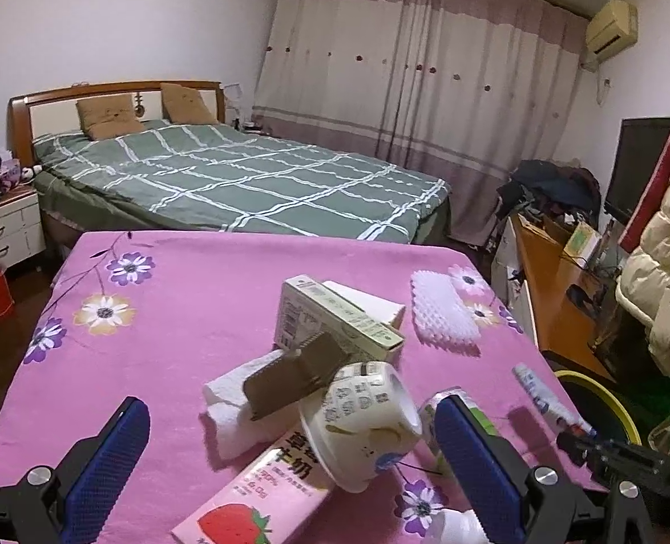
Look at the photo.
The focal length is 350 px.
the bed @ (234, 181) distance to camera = 1492 millimeters
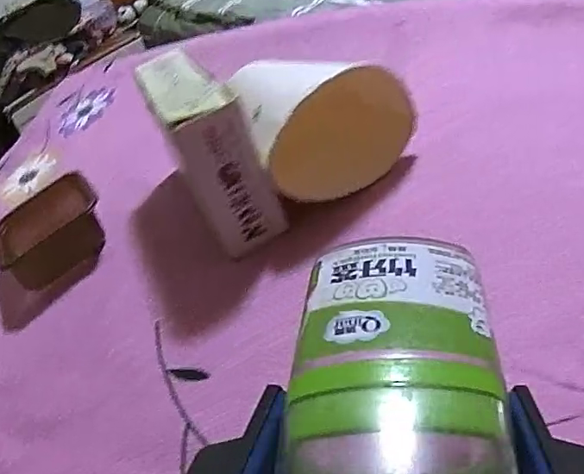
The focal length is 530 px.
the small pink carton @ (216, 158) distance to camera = 218 millimeters
